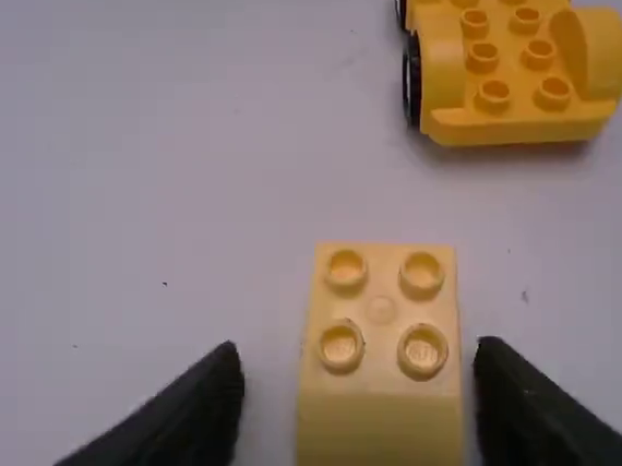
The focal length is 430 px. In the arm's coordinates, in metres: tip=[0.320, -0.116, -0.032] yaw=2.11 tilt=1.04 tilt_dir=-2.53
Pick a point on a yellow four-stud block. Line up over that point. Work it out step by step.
Yellow four-stud block: at (382, 410)
Where the gripper would land: (360, 362)
Offset right in the image ~ 0.005 m
Offset up in the image ~ -0.011 m
Image right, in the arm's axes = (cos(yaw), sin(yaw)) = (cos(2.11), sin(2.11)) = (-0.513, 0.858)
Image up, in the arm's axes = (-sin(yaw), cos(yaw)) = (-0.858, -0.513)
Move = offset right * image right + offset up * image up = 0.005 * (-0.513, 0.858) + (-0.011) * (-0.858, -0.513) = (0.007, 0.010) m
Target = tip + move = (0.320, -0.116) + (0.007, 0.010) = (0.327, -0.106) m
Distance to move = sqrt(0.007**2 + 0.010**2) = 0.012 m
Lined up already (within 0.02 m)? 0.012 < 0.02, so yes
